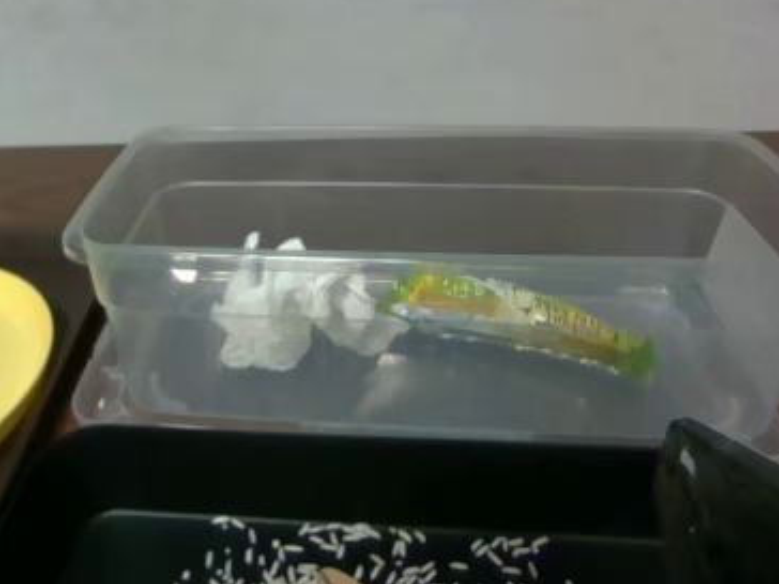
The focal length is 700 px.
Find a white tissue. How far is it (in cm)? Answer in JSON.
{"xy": [275, 302], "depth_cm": 28.6}
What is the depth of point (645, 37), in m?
0.563
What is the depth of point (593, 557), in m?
0.260
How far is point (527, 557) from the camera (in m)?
0.261
